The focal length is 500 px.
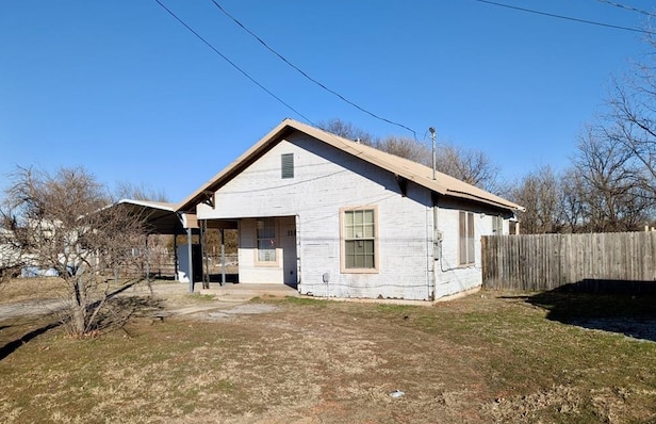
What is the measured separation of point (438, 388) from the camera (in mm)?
5852

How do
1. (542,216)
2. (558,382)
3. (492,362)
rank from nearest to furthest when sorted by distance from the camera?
1. (558,382)
2. (492,362)
3. (542,216)

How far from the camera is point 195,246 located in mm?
23063

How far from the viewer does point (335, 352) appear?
775cm

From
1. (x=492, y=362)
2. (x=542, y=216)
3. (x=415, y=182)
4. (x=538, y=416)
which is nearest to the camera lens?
(x=538, y=416)

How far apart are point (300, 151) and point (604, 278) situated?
9.87 m

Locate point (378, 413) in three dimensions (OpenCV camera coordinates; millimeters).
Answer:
(514, 2050, 5034)

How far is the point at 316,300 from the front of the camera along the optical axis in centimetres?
1384

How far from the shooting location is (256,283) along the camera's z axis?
1768 centimetres

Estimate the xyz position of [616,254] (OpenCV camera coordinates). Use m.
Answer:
(8.58, 1.25, 14.79)

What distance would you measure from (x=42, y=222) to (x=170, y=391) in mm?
4852

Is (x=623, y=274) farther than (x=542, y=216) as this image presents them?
No

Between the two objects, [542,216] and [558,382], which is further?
[542,216]

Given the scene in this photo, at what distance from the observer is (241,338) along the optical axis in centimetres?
891

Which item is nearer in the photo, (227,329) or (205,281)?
(227,329)

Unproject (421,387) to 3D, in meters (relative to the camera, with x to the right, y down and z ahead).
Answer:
(1.11, 2.09, 5.91)

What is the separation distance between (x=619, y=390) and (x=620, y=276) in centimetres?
1065

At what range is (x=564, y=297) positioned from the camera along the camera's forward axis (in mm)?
14004

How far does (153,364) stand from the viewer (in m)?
7.14

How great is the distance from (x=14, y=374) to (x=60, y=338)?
266cm

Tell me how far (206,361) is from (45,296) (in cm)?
1410

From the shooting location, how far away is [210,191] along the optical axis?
16.3m

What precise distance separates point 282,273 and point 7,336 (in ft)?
28.9
